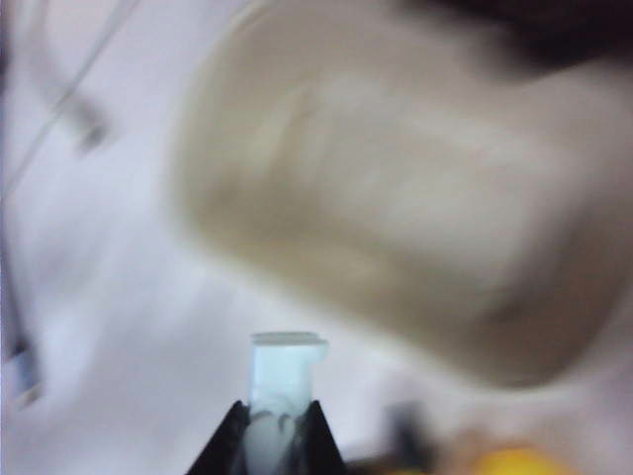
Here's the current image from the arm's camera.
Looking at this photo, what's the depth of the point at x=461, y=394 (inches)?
Looks like 8.0 inches.
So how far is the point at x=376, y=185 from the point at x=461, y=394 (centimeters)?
The distance is about 10.2 centimeters.
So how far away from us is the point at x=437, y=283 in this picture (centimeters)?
It's roughly 20.5 centimeters from the lens.
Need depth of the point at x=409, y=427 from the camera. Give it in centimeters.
Approximately 20.7 centimeters.
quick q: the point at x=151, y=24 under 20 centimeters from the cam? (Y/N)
N
